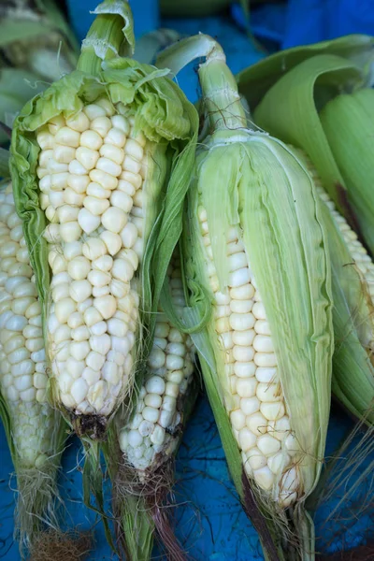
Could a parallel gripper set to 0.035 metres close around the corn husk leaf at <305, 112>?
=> nope
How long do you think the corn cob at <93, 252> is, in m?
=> 0.150
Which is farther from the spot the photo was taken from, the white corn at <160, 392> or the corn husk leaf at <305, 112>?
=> corn husk leaf
